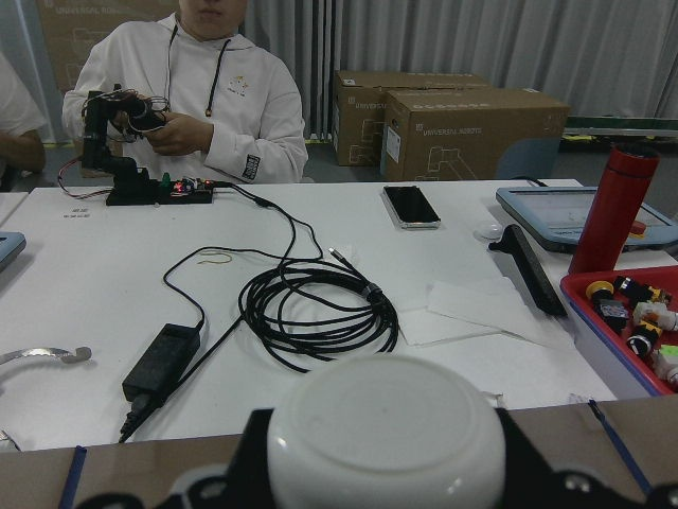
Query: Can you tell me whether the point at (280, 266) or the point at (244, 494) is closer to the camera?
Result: The point at (244, 494)
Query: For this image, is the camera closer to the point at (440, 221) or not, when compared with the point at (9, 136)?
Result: Yes
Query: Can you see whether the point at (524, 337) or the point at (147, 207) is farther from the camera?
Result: The point at (147, 207)
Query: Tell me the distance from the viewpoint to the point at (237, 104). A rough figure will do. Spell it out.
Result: Forty-nine inches
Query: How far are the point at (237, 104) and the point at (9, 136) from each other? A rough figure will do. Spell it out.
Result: Twenty-three inches
